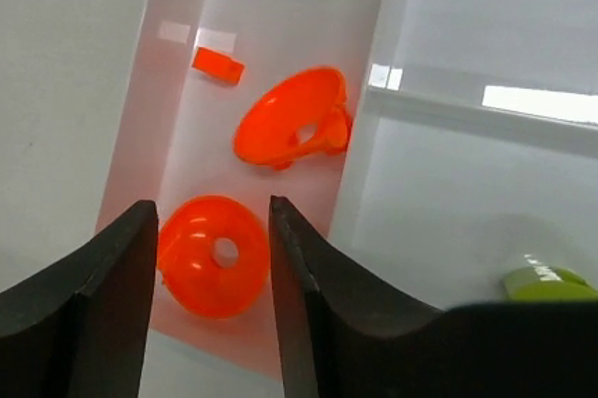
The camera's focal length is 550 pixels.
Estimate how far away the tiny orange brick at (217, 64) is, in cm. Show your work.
Actual size ~ 2.1 cm
Edges: (195, 54), (240, 76)
Apparent size = sqrt((240 - 195)**2 + (76 - 54)**2) = 50 px
Depth = focal length * actual size / apparent size = 550 * 2.1 / 50 = 23.1 cm
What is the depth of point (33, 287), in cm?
8.7
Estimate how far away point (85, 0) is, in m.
0.274
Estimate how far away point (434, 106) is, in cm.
19.8
